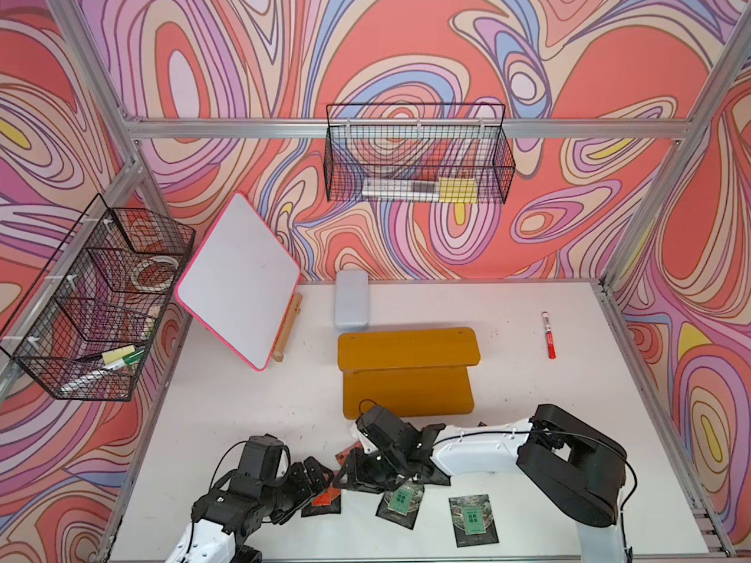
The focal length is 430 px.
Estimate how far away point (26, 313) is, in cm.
66.8
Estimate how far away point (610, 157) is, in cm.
98.8
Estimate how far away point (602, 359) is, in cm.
107.6
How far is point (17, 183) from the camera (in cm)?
66.7
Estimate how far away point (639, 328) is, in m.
1.124
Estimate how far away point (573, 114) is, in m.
0.915
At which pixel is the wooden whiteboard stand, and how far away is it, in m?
(295, 309), 1.093 m
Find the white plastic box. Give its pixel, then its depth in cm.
(351, 285), 119.5 cm
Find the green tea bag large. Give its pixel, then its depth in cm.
(473, 522), 82.1 cm
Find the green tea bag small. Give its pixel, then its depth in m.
(401, 506), 0.836 m
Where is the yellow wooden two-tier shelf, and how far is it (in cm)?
(414, 372), 102.7 cm
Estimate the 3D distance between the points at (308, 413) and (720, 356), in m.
0.851
